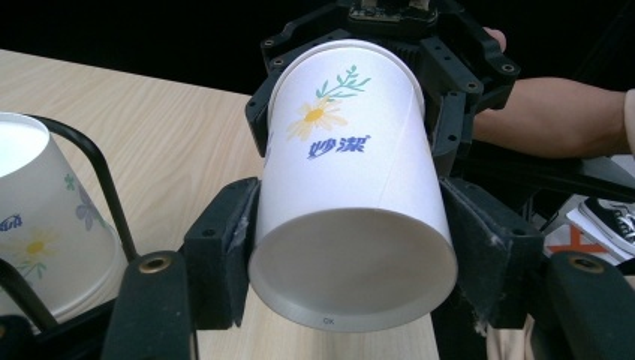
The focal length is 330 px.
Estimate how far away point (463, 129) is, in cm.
12.9
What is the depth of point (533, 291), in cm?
6.8
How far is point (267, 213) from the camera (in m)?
0.076
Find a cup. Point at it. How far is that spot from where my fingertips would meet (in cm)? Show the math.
Where the fingertips would meet: pixel (345, 201), depth ≈ 11.4 cm
Cup: pixel (354, 258), depth ≈ 7.6 cm
Forward = object depth − fingertip depth = 7.6 − 11.4 = -3.8 cm
Right of the fingertips ≈ -0.1 cm
Down from the fingertips ≈ 1.1 cm
Distance = √(forward² + right² + down²) = √((-3.8)² + (-0.1)² + 1.1²) = 4.0 cm
